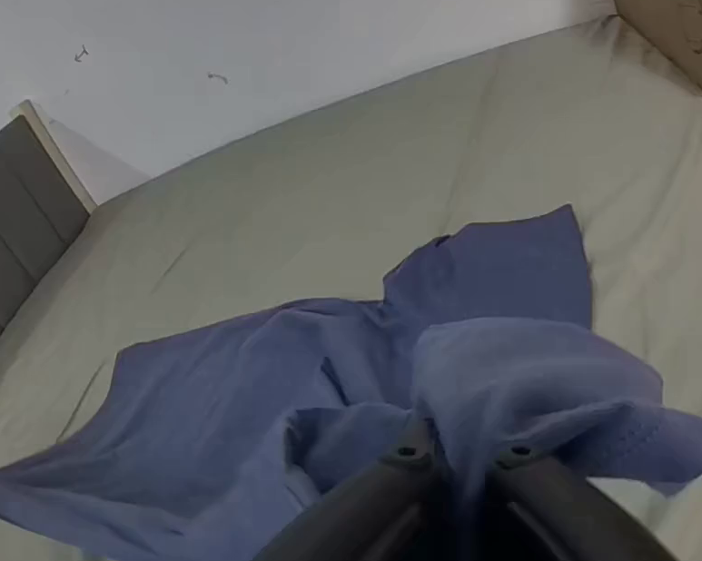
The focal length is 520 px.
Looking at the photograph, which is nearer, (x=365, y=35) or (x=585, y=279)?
(x=585, y=279)

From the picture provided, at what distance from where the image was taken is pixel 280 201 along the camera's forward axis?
86.1cm

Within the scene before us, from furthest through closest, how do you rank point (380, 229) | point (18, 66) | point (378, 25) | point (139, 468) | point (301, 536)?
point (18, 66), point (378, 25), point (380, 229), point (139, 468), point (301, 536)

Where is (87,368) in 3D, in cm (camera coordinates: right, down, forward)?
(-40.6, 14.1, 73.5)

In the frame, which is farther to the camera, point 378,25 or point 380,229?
point 378,25

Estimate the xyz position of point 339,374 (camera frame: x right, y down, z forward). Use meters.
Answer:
(-0.012, 0.086, 0.473)

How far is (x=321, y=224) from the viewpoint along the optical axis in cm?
73.4

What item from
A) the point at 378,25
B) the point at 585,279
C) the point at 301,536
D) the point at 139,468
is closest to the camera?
the point at 301,536

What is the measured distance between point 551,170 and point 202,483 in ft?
1.702

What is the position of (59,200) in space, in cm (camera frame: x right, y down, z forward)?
(-83.9, -19.8, 133.0)

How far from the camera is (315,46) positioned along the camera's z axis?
1088mm

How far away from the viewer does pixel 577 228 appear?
48.5 cm

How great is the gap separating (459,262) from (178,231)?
64.5 centimetres

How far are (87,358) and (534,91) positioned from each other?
0.842 metres

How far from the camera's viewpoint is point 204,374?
1.862 ft

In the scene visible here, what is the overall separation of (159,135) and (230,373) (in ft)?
3.193

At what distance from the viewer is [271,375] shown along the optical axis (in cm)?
50.8

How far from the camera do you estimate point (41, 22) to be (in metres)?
1.119

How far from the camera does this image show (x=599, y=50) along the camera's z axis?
79.7cm

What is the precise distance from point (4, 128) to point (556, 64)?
4.512ft

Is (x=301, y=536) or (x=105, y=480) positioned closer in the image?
(x=301, y=536)

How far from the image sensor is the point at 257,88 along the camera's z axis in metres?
1.177

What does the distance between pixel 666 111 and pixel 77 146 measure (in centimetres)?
146.5
